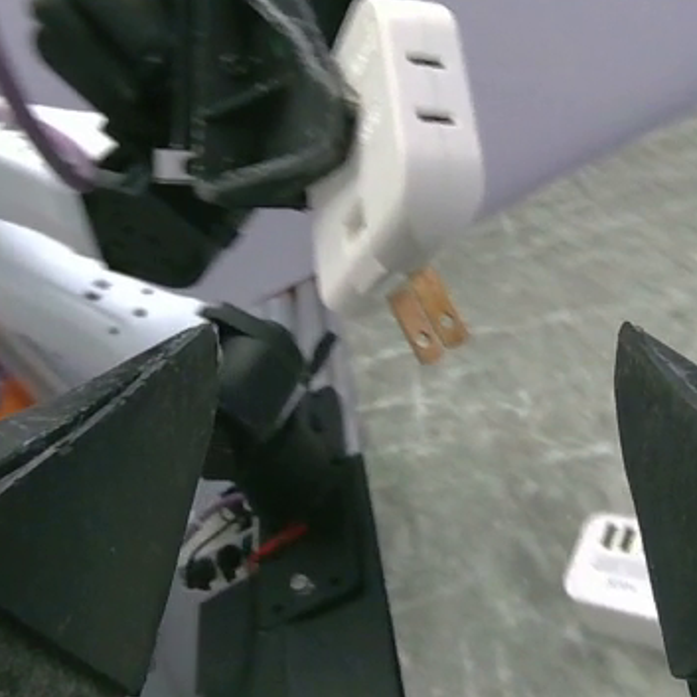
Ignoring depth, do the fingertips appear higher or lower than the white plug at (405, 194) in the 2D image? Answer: lower
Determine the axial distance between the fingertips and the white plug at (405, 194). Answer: 0.016 m
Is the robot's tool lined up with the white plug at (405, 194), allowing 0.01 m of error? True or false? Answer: false
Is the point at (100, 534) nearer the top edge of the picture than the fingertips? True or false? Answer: false
